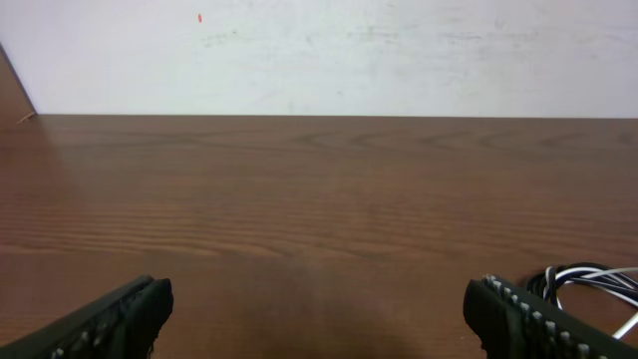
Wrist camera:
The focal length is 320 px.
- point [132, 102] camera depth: 0.599m
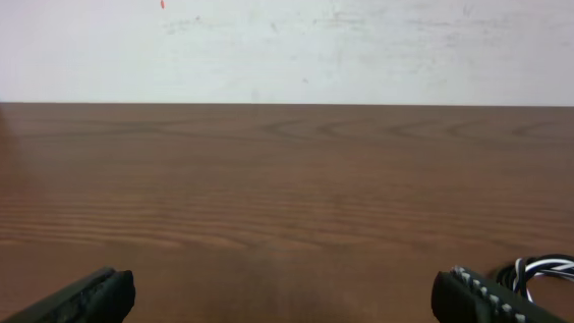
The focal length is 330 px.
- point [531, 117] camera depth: 0.570m
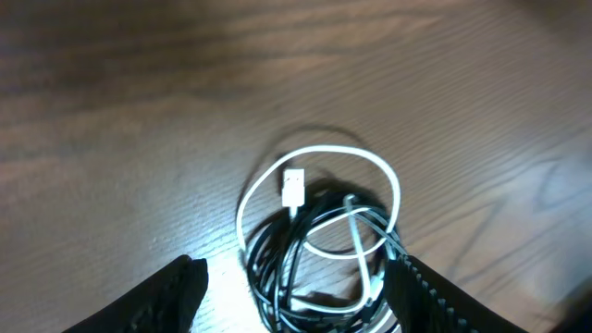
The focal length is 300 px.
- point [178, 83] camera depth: 0.181m
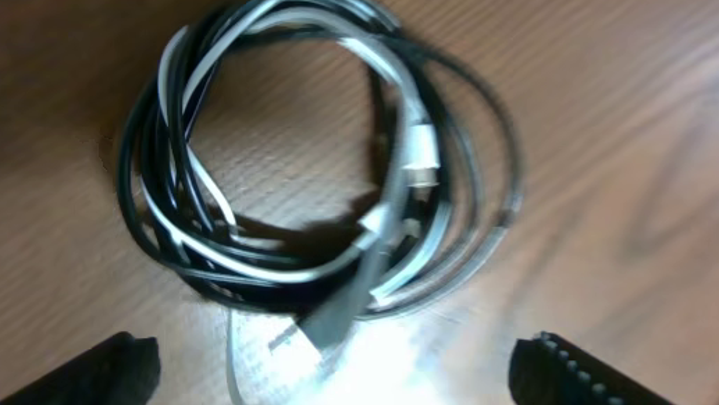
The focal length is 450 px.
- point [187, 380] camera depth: 0.170m
